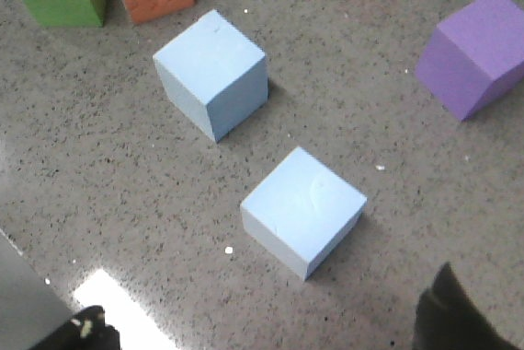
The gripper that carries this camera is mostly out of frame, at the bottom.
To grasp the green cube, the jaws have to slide left.
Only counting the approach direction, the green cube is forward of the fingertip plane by 33.9 cm.
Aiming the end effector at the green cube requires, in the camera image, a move up.
